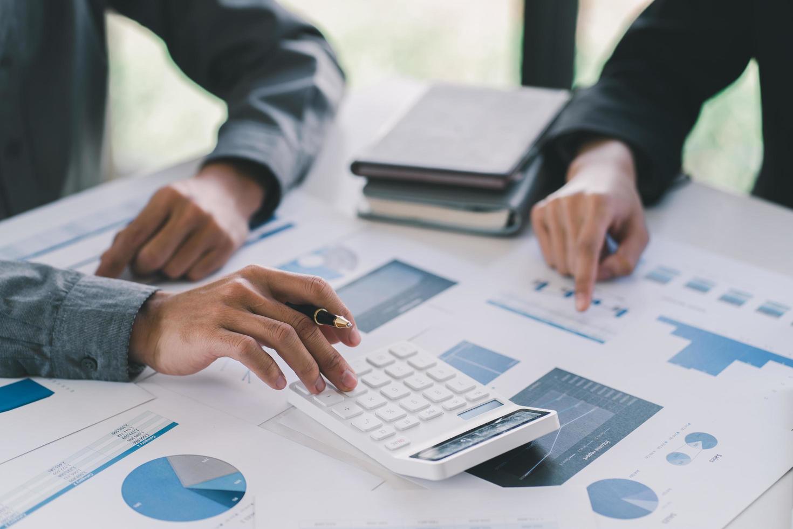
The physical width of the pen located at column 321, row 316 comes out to 0.5 in.
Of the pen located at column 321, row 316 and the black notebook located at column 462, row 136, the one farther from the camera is the black notebook.
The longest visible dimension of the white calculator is 6.9 in.
